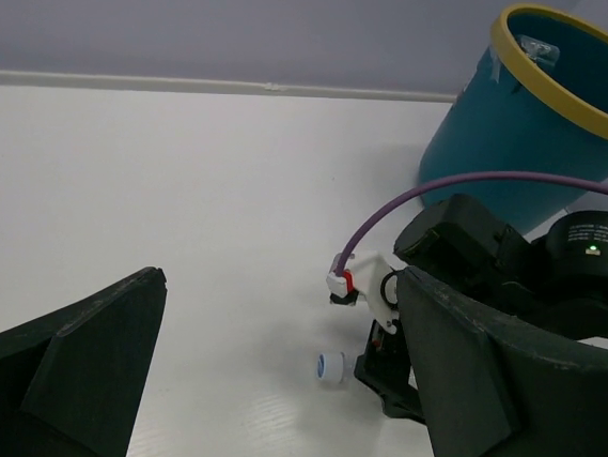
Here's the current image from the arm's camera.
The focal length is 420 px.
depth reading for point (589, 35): 57.1 cm.
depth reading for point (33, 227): 46.6 cm.
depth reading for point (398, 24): 72.6 cm.
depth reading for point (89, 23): 58.3 cm.
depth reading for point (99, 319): 10.1 cm.
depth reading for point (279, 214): 57.7 cm.
